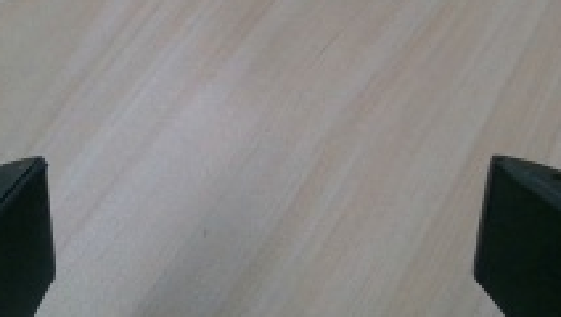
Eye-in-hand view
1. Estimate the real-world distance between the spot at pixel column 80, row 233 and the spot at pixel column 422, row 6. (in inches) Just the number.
5.6
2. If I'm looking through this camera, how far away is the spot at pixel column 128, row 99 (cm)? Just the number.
17.7
